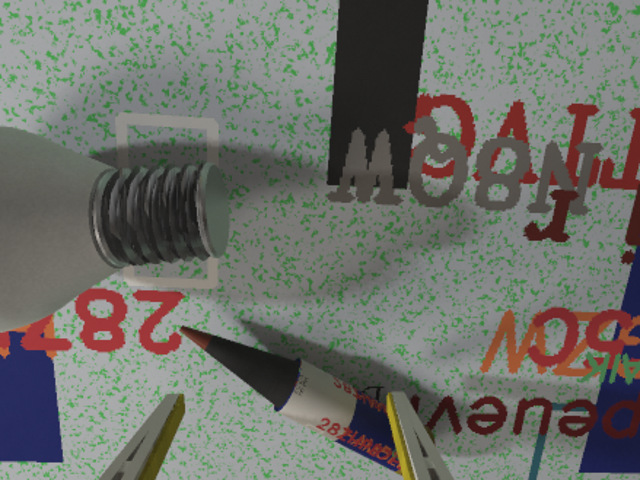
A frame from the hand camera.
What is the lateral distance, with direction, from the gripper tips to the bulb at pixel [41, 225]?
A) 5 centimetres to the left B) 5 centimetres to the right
A) 5 centimetres to the left
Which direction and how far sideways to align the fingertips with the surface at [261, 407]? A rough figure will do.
1 centimetre to the left.
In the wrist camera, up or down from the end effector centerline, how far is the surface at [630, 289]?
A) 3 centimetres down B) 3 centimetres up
B) 3 centimetres up
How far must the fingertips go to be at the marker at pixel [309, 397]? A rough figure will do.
1 centimetre.
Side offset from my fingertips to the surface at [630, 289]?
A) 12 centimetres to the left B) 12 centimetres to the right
B) 12 centimetres to the right
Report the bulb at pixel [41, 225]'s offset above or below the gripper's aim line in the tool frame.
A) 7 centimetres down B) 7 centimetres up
B) 7 centimetres up
